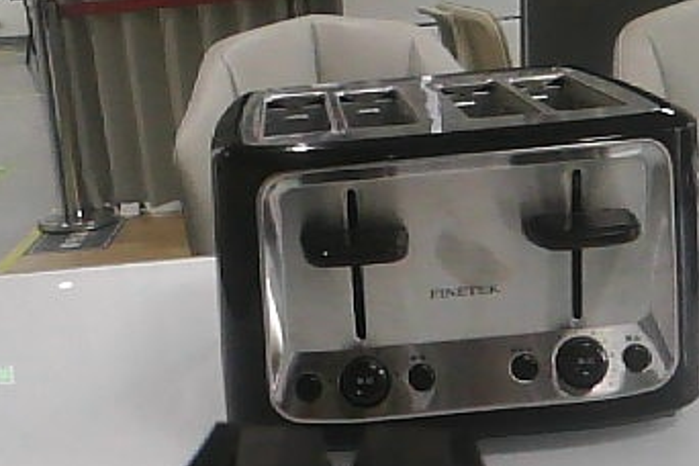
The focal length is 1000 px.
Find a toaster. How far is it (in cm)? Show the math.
Pixel: (462, 246)
Opposite edges: (219, 269), (698, 239)
Size in pixels = √((698 − 219)² + (269 − 239)²) = 480 px
Actual size ≈ 24.7 cm
Distance = focal length × actual size / size in pixels = 1000 × 24.7 / 480 = 51.5 cm
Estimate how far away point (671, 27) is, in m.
1.350
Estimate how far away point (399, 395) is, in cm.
52.4
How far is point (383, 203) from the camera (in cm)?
50.3
